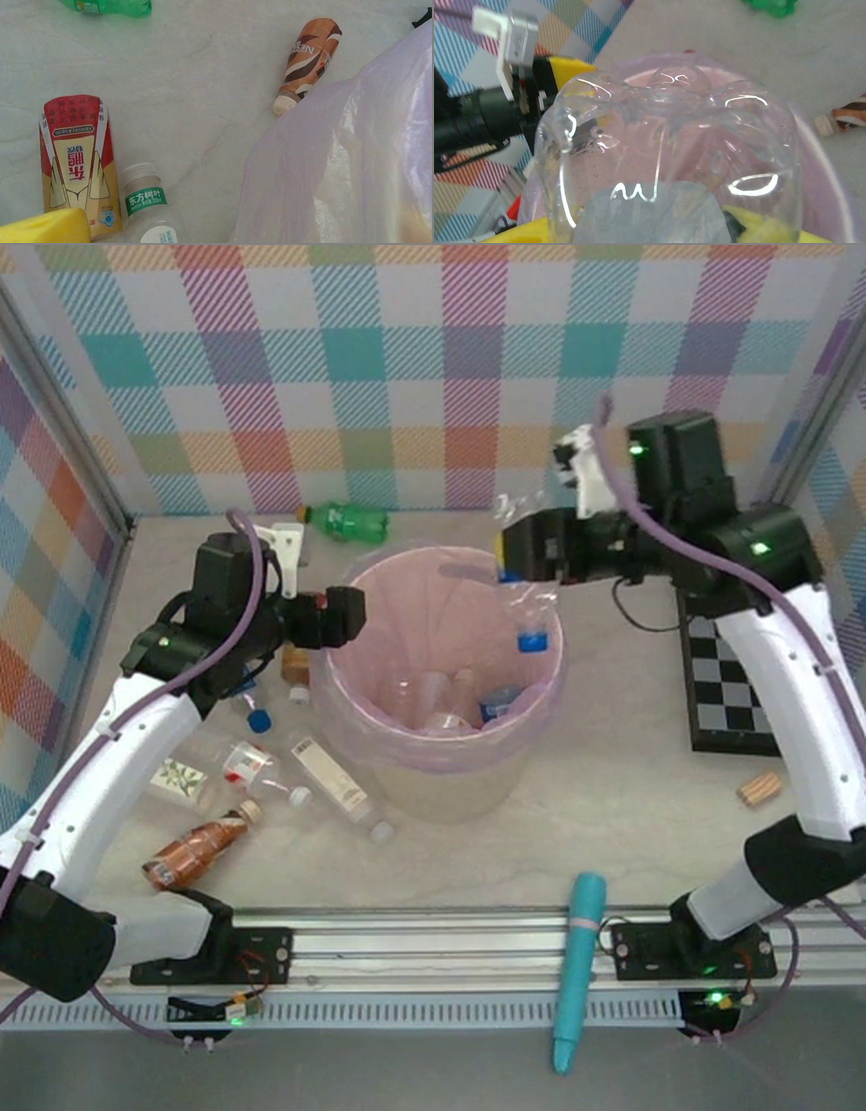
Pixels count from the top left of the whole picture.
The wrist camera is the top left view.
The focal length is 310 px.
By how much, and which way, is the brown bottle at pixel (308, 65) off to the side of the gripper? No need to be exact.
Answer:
Right 11 centimeters
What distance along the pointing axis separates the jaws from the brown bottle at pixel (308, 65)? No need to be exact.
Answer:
About 34 centimeters
